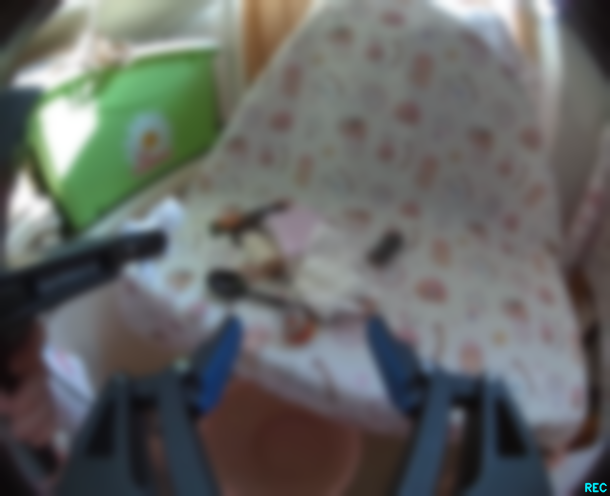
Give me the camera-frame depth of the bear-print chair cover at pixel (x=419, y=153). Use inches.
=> 9.5
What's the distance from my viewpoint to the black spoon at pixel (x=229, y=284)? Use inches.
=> 7.5
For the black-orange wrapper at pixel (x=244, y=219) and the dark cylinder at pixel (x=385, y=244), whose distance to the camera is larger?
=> black-orange wrapper
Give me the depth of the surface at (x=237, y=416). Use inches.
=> 13.6
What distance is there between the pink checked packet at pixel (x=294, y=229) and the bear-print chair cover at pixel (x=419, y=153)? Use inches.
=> 7.3
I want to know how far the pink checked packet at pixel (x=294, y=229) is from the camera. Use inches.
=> 8.2
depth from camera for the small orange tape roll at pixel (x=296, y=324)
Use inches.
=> 6.2
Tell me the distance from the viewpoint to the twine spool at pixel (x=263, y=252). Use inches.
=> 7.8
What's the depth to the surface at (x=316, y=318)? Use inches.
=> 6.8
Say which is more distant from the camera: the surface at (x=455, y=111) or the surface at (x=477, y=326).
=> surface at (x=455, y=111)
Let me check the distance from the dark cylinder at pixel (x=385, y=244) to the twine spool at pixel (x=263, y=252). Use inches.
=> 4.5
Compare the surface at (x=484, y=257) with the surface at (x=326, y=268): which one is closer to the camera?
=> surface at (x=326, y=268)
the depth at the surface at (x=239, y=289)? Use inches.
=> 7.4
